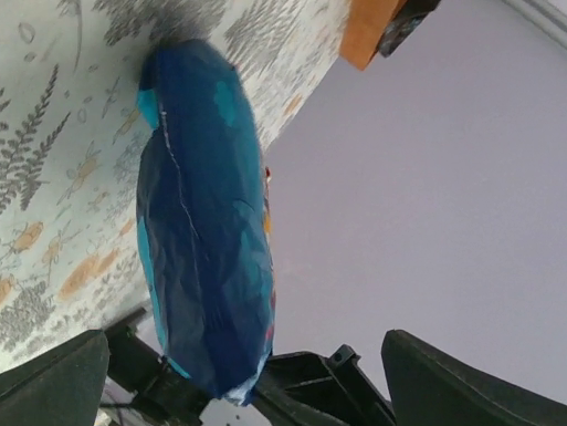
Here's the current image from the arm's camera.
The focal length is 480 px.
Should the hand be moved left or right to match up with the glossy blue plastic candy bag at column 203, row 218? left
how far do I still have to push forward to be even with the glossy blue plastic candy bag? around 40 millimetres
